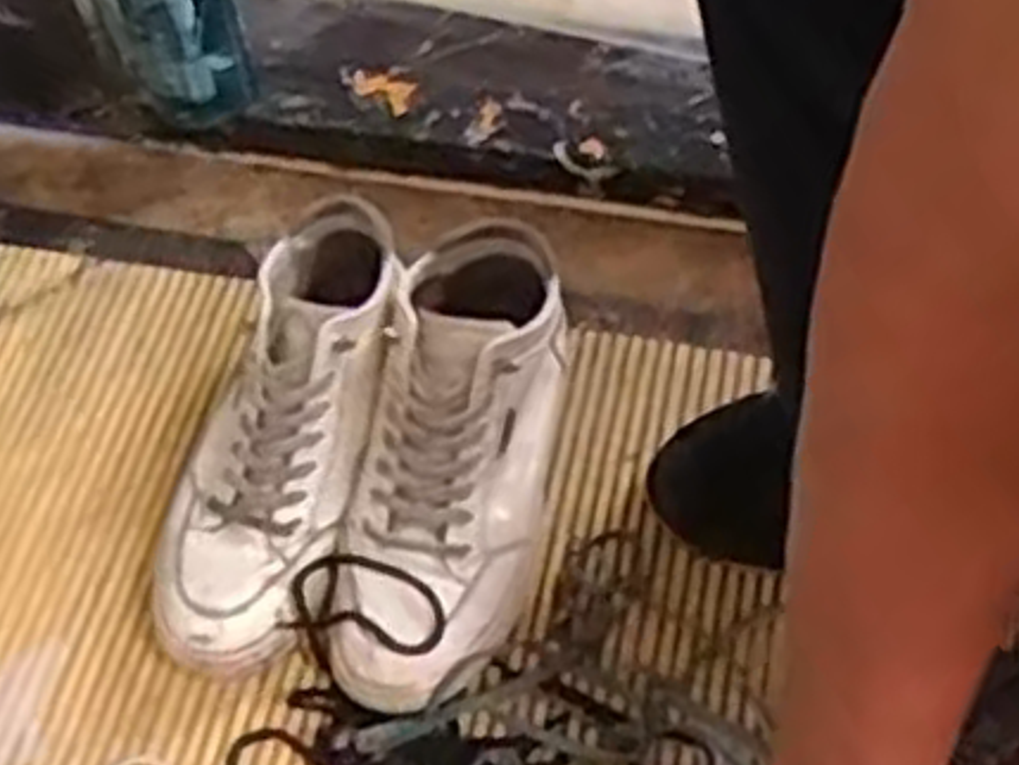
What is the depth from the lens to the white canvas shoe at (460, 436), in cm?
72.7
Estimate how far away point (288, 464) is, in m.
0.709
